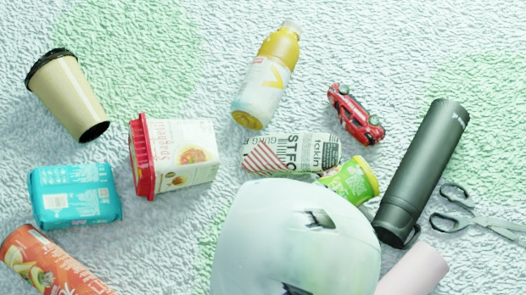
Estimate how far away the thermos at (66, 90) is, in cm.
122.1
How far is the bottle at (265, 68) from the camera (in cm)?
125.2
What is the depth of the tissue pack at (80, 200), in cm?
117.5
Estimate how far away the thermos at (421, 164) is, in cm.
120.9
